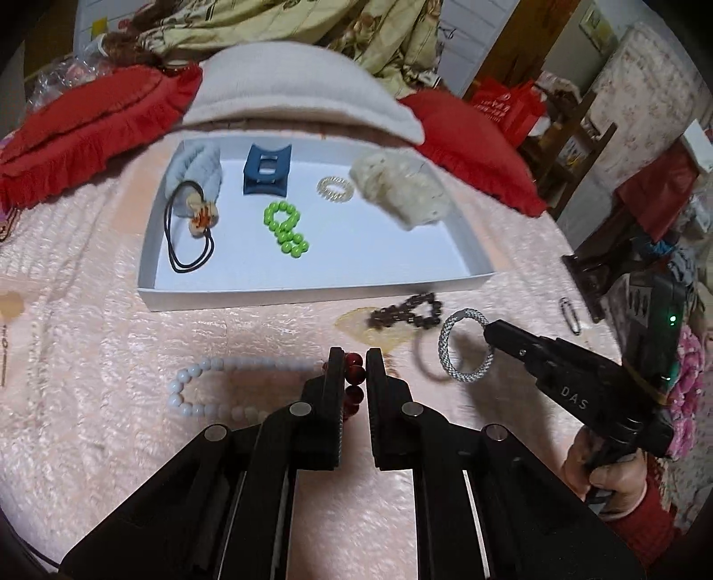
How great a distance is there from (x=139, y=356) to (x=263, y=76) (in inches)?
14.86

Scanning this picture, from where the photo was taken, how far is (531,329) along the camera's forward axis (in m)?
0.297

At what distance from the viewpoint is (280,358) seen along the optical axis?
0.190 meters

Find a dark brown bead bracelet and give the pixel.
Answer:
(408, 312)

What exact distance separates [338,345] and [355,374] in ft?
0.312

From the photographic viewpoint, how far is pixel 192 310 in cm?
18.4

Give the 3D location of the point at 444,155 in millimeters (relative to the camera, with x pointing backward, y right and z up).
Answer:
(-439, 168, 251)

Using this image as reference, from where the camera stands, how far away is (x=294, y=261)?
0.771 ft

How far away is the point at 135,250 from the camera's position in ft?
0.614

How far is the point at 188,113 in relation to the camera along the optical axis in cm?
26.5

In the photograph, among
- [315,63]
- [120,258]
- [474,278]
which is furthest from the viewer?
[315,63]

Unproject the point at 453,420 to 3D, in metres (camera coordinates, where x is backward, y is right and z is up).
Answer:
(-0.205, 0.086, -0.109)

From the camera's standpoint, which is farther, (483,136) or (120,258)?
(483,136)

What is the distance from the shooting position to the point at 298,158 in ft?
1.025

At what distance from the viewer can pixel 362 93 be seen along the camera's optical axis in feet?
1.113

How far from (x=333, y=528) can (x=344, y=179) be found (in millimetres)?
350

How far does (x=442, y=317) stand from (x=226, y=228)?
0.730ft
